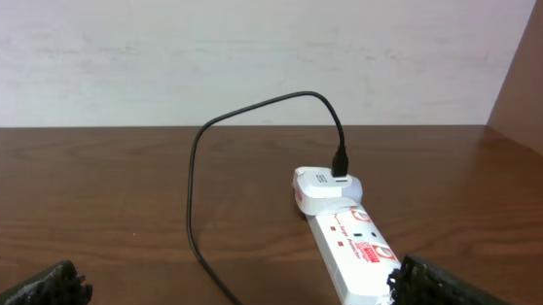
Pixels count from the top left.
- you're the gripper. is the white adapter seen at <324, 189> less than 20 cm from your fingertips? Write 1 for yes and 0 for no.
= 0
